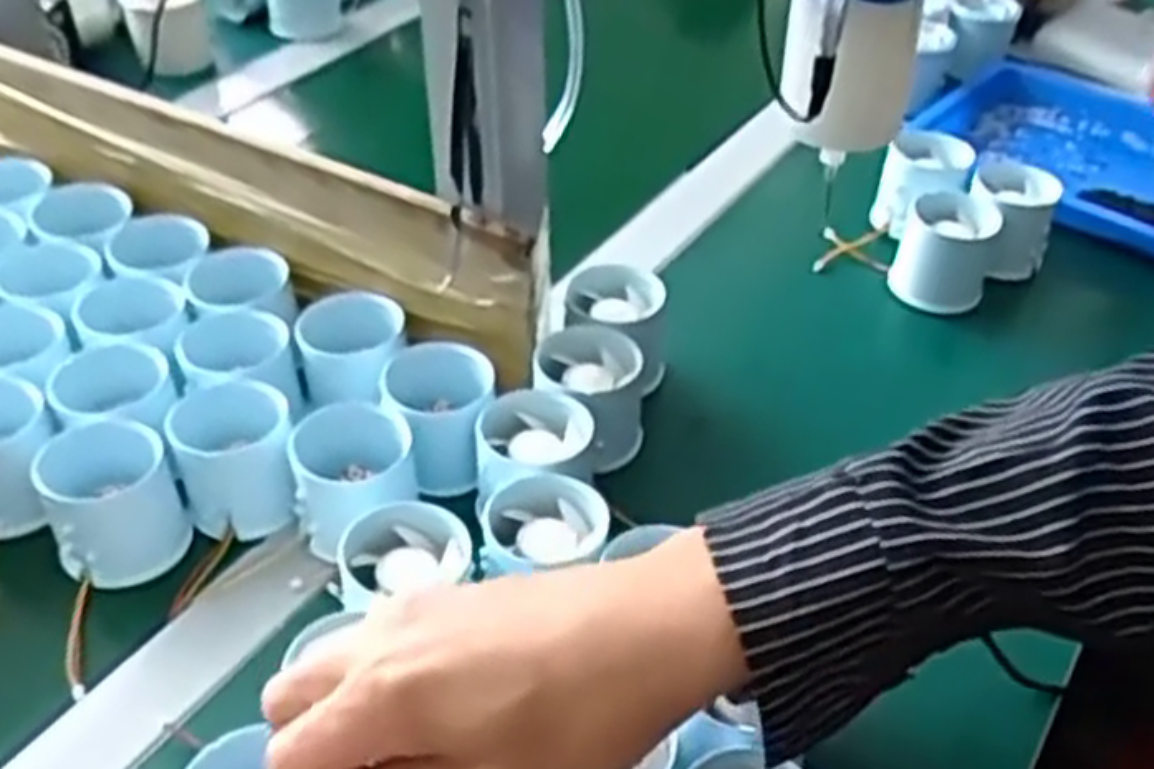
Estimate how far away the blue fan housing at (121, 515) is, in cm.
52.6
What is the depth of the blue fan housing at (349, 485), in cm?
53.4
